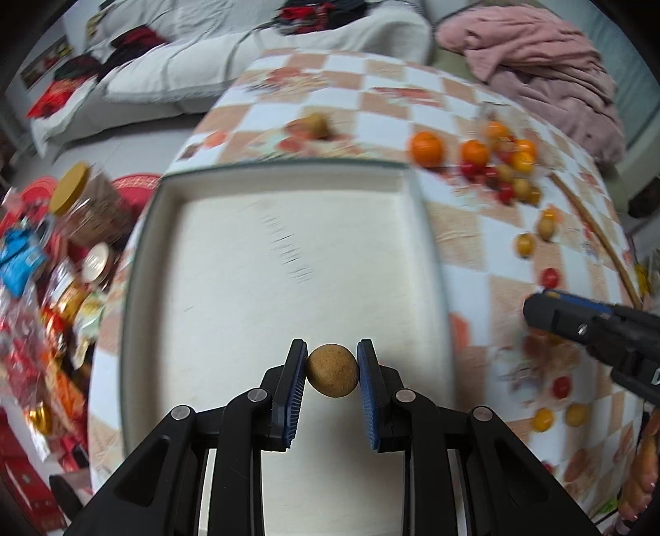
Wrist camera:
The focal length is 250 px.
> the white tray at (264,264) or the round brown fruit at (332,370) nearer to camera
The round brown fruit is closest.
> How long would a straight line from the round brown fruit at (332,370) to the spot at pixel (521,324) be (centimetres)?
roughly 18.4 centimetres
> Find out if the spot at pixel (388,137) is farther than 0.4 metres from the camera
no
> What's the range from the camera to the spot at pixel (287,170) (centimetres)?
The camera is 18.6 centimetres from the spot at pixel (287,170).
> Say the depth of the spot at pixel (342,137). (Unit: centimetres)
About 23.8 centimetres from the camera.
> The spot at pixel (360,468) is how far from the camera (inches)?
The camera is 5.3 inches from the spot at pixel (360,468).
